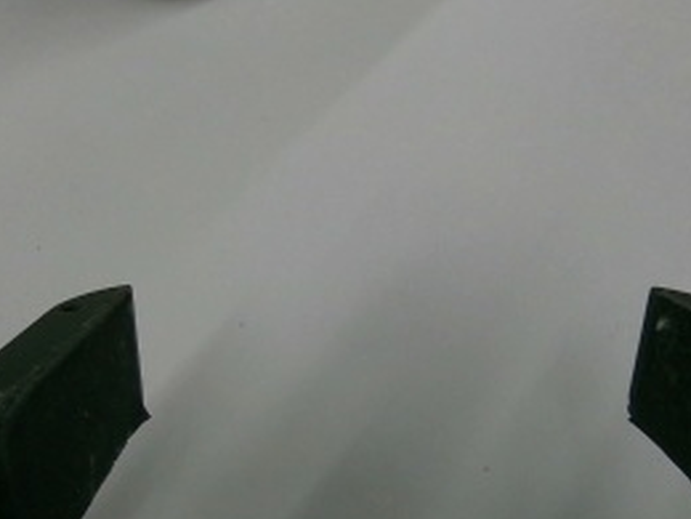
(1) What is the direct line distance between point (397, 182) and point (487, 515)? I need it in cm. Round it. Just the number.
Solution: 10
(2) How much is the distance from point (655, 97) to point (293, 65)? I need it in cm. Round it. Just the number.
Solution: 12
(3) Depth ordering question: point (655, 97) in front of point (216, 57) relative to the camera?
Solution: Yes
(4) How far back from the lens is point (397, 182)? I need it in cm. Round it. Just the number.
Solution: 18
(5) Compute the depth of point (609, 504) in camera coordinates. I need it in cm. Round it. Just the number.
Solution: 12
